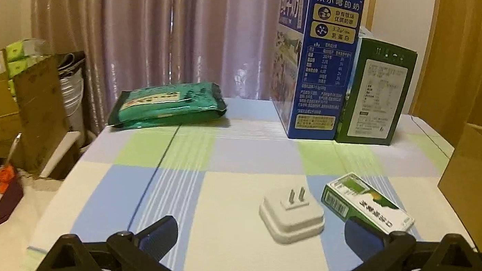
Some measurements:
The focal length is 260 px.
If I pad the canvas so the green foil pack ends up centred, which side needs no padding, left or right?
Right.

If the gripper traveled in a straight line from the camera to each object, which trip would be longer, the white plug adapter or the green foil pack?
The green foil pack.

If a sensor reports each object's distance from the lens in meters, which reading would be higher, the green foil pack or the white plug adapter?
The green foil pack.

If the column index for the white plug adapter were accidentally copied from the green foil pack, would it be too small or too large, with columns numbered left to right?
Too small.

